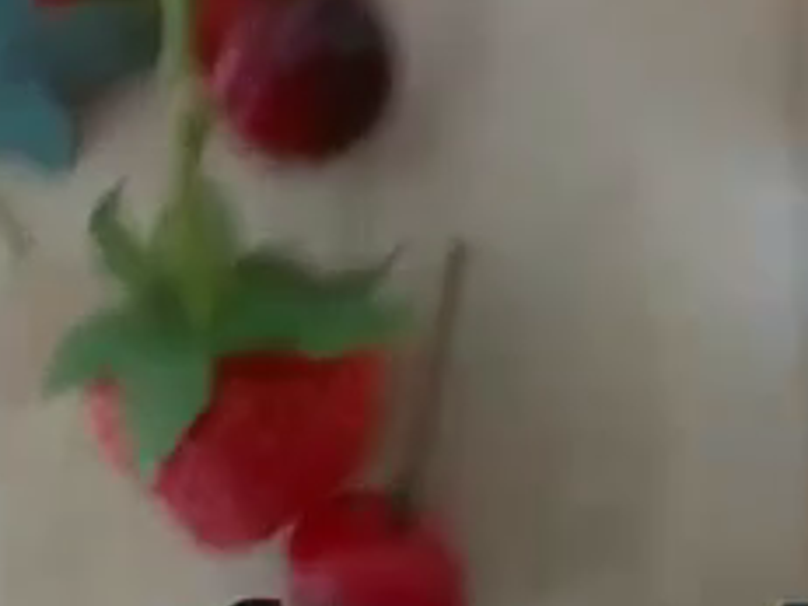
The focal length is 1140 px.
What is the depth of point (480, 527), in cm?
14.8
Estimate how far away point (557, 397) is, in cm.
14.6
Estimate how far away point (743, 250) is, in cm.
14.1
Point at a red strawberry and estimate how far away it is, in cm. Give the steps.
Position in the image: (274, 446)
Edges: (214, 548), (319, 362)
Size in pixels = √((319 − 214)² + (548 − 362)²) = 214 px
Actual size ≈ 2.5 cm
Distance from the camera = focal length × actual size / size in pixels = 1140 × 2.5 / 214 = 13.3 cm
